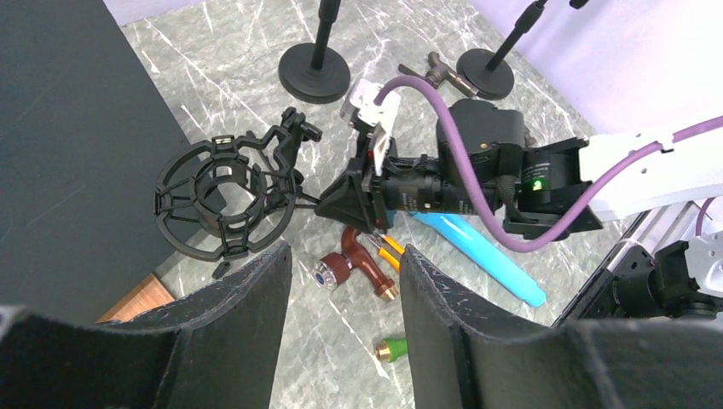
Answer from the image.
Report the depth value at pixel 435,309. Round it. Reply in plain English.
Close to 0.08 metres.

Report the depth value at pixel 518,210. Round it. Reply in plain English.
Close to 0.32 metres.

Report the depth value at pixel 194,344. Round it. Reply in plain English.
Close to 0.06 metres.

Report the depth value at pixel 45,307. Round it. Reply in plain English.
Close to 0.30 metres.

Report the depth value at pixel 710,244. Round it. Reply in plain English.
Close to 0.41 metres.

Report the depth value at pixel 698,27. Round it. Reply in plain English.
Close to 0.54 metres.

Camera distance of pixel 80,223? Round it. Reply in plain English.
Estimated at 0.30 metres.

